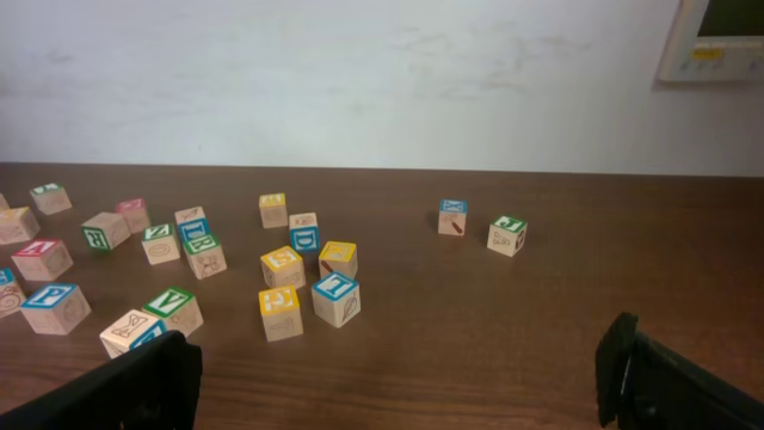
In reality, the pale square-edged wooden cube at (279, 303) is 30 mm wide.
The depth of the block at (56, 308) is 319 mm.
